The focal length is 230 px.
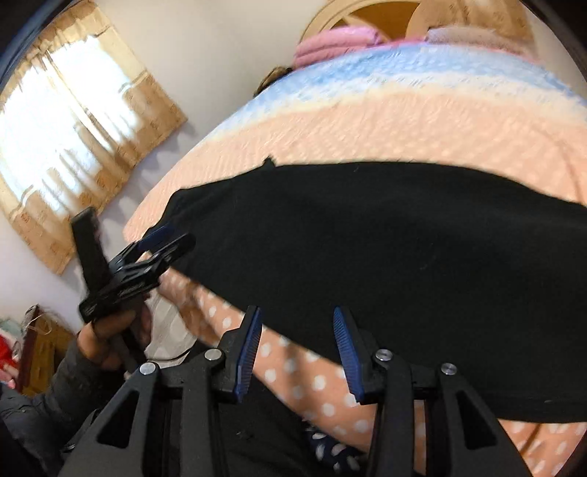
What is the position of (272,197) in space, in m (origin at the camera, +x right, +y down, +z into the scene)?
(-0.023, -0.055, 0.218)

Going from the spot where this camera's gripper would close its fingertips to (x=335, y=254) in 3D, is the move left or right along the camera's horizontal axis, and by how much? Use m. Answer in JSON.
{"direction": "right", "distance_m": 0.025}

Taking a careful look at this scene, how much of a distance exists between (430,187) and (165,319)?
1.52m

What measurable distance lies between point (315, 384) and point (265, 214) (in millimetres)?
156

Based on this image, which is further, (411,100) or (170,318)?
(170,318)

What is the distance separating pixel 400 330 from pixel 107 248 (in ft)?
5.62

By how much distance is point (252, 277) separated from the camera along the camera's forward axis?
0.601 ft

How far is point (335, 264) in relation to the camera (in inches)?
5.73

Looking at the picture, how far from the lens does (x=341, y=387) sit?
11.1 cm

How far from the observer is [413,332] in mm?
97

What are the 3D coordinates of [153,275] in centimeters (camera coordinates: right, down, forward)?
(-13.9, 2.3, 18.8)

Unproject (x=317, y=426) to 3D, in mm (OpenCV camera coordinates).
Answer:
(13, 106, 107)

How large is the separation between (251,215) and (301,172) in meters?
0.07

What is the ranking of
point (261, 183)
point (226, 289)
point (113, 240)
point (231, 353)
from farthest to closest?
1. point (113, 240)
2. point (261, 183)
3. point (226, 289)
4. point (231, 353)

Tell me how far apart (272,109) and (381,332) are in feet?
2.12

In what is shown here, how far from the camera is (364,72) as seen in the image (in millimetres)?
483

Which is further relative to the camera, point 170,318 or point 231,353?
point 170,318

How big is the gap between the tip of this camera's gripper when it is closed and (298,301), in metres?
0.02

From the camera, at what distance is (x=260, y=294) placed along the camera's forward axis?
6.74 inches

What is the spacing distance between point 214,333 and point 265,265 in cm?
12.0

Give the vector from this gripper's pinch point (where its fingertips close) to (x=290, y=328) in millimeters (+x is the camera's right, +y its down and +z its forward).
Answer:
(-5, 15, 16)

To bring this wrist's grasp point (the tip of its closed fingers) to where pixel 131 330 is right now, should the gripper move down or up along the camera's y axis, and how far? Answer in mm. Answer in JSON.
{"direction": "down", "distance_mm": 60}

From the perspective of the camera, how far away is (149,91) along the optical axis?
3.450 feet

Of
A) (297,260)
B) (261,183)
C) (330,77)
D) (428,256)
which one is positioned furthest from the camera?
(330,77)

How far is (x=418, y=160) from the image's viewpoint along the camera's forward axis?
161mm

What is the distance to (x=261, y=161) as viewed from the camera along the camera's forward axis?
34.3 cm

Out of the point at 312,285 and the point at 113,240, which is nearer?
the point at 312,285
